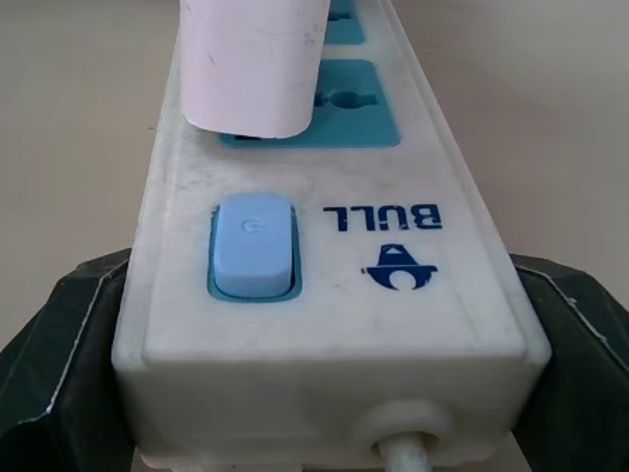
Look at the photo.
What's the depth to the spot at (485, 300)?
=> 73 millimeters
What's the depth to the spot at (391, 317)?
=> 71 millimeters
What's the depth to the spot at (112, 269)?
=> 77 millimeters
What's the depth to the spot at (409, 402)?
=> 73 millimeters
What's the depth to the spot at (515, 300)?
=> 74 millimeters
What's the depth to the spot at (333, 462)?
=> 82 millimeters
